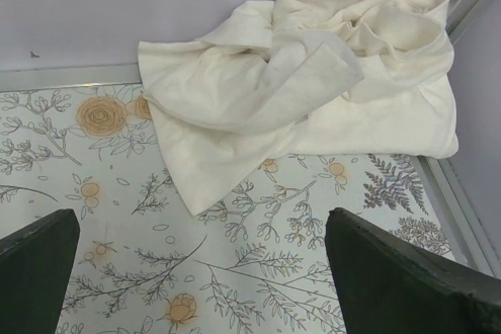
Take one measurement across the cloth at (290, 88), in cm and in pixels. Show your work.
Real size ≈ 25.3 cm
Edges: (154, 120), (453, 52)
Size in pixels = sqrt((453 - 154)^2 + (120 - 52)^2) = 307 px
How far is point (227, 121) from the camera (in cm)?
31.8
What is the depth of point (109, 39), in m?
0.37
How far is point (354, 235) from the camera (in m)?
0.12
